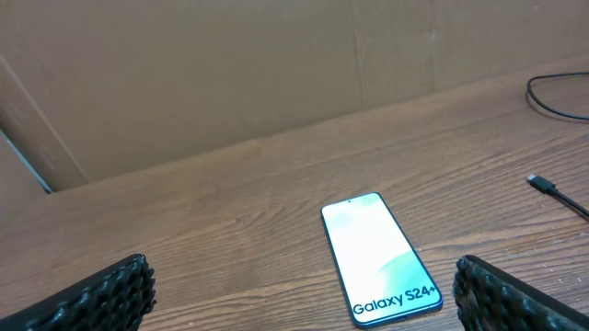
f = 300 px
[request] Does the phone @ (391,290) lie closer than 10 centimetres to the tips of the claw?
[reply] No
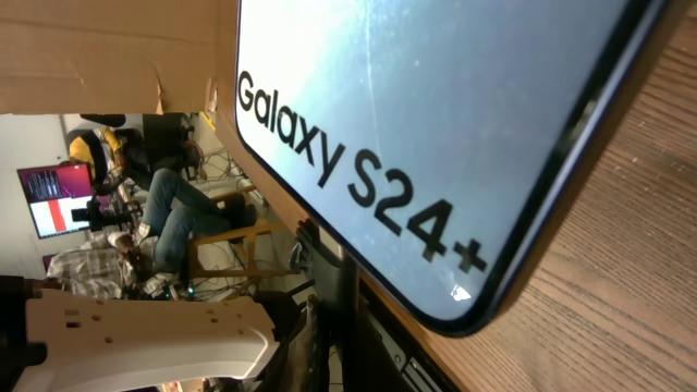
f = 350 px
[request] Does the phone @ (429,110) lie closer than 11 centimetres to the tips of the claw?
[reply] Yes
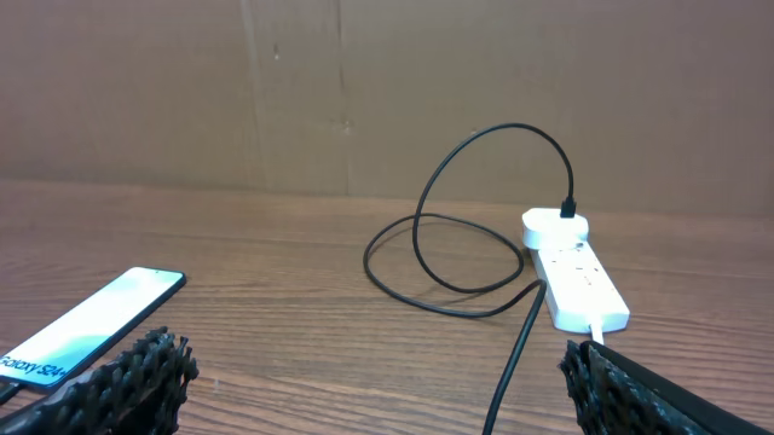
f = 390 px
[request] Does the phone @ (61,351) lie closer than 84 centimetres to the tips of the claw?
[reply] Yes
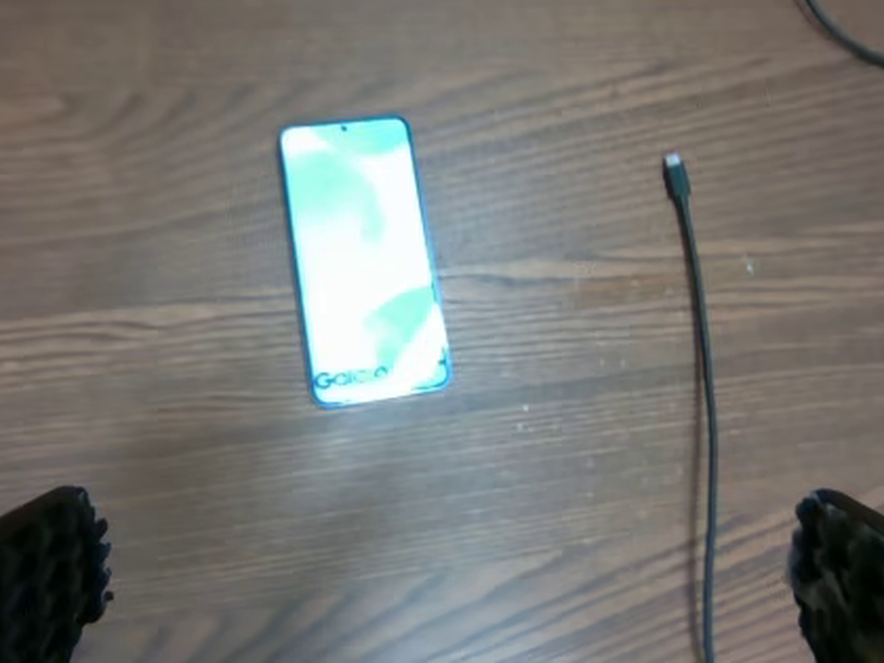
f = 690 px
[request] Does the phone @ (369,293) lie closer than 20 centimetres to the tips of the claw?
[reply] No
